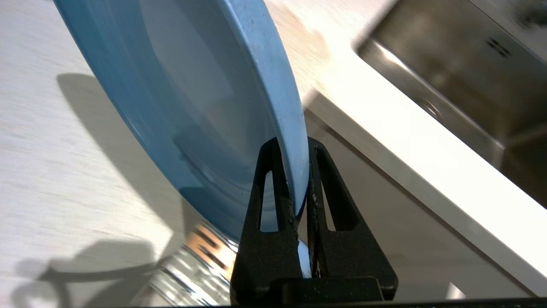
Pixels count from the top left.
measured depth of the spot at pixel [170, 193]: 0.265 meters
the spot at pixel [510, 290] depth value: 0.410 meters
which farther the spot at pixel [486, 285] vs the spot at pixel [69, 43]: the spot at pixel [486, 285]
